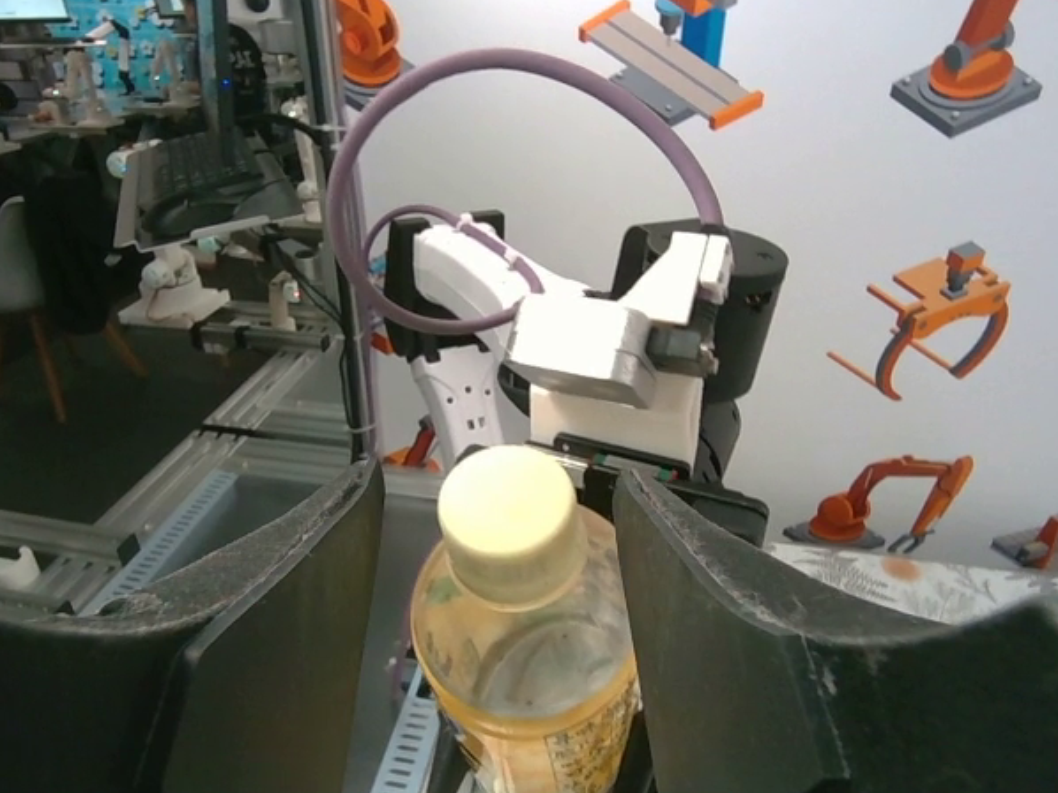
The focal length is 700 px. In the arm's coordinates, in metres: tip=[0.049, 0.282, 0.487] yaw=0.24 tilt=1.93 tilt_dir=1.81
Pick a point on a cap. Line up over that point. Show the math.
Cap: pixel (506, 524)
Where the gripper would land: (497, 481)
Error right in the picture ≈ 0.002 m
Error up in the picture ≈ -0.013 m
Picture right, in the arm's axes = (cos(yaw), sin(yaw)) = (cos(0.24), sin(0.24)) = (0.971, 0.238)
Picture up, in the arm's axes = (-sin(yaw), cos(yaw)) = (-0.238, 0.971)
Move = error right × picture right + error up × picture up = 0.002 × (0.971, 0.238) + (-0.013) × (-0.238, 0.971) = (0.005, -0.012) m
Goal = tip + move = (0.049, 0.282) + (0.005, -0.012) = (0.054, 0.270) m
Length of the move = √(0.005² + (-0.012)²) = 0.013 m
Lined up before the move (within 0.02 m)? 0.013 < 0.02, so yes
